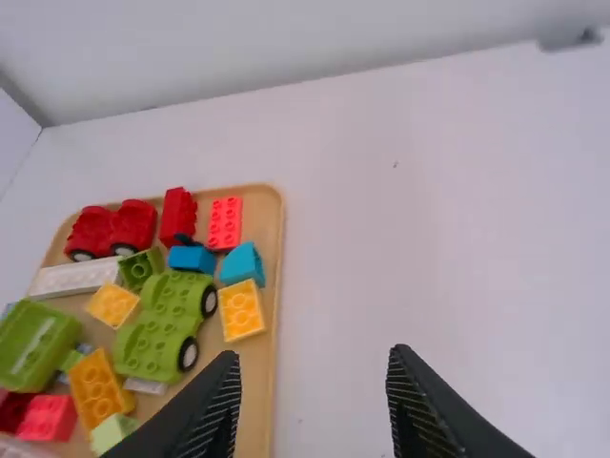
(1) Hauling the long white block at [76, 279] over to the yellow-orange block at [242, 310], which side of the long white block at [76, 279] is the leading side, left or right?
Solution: Right
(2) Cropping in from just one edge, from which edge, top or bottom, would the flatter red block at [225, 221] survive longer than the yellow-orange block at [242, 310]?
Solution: Bottom
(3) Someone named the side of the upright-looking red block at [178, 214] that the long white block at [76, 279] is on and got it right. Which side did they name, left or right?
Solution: Left
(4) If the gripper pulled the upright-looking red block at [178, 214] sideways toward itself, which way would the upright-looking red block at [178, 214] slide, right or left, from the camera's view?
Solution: Right
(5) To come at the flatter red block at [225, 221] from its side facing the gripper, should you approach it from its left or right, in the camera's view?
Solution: Right
